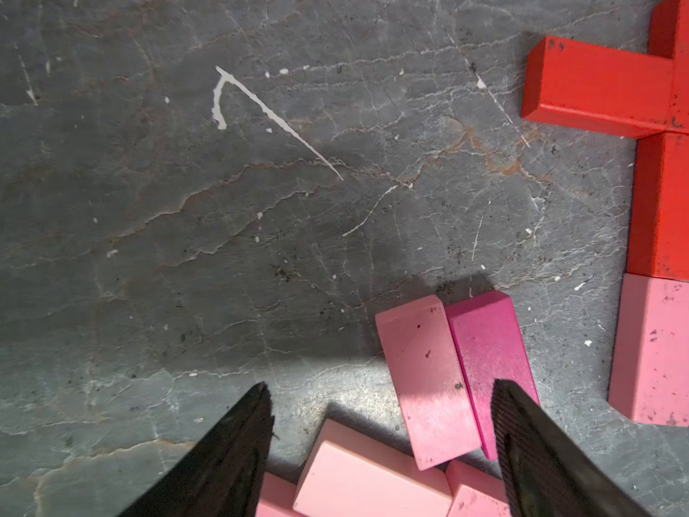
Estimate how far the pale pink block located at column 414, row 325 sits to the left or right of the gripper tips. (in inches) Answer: Maybe 0.5 inches right.
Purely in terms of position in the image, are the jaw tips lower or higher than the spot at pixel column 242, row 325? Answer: The jaw tips are lower in the image.
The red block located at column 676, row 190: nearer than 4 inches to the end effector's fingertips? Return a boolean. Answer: false
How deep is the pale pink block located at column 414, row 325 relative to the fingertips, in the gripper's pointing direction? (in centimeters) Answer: Approximately 3.3 centimeters.
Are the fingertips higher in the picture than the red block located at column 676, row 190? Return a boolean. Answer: False.
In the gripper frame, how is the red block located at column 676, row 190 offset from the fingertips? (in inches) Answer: Shift 5.0 inches right, 1.7 inches up and 2.5 inches forward.
